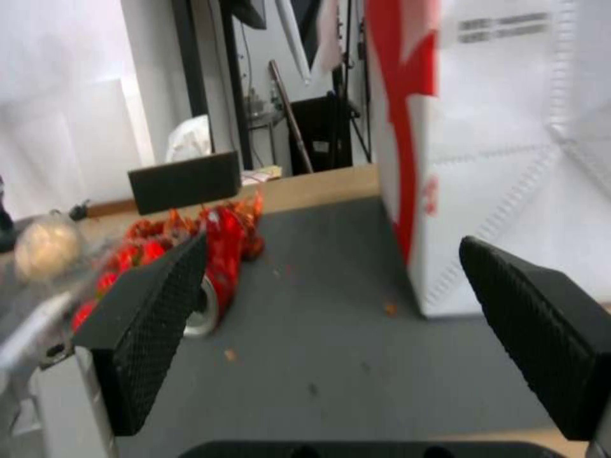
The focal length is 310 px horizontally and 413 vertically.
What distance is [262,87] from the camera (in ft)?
8.710

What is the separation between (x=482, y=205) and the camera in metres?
0.219

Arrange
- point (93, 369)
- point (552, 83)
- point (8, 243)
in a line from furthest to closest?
1. point (8, 243)
2. point (552, 83)
3. point (93, 369)

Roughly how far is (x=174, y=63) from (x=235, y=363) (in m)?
0.866

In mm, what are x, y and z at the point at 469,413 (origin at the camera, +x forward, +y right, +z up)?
(176, 95, -81)

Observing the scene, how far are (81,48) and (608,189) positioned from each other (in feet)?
3.079

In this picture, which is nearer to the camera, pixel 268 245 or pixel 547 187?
pixel 547 187

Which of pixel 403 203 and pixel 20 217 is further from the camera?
pixel 20 217

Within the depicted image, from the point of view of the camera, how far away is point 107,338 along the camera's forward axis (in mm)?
71

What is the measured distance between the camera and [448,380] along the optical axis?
19.7 cm

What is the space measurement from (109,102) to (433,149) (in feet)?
2.470

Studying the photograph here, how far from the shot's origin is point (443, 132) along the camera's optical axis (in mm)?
211

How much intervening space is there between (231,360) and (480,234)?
8.08 inches

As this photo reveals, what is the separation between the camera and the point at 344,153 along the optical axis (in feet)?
7.292

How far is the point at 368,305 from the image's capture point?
0.280 metres

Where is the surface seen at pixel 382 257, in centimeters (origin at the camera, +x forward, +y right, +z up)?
(35.0, 8.8, -2.6)

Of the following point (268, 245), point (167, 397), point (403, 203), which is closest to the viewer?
point (167, 397)

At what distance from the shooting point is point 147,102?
30.50 inches

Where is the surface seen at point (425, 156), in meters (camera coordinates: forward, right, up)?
(0.217, 0.085, 0.038)

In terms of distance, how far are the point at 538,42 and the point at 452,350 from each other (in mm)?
163

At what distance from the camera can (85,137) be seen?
0.731m

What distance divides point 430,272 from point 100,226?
0.710 metres
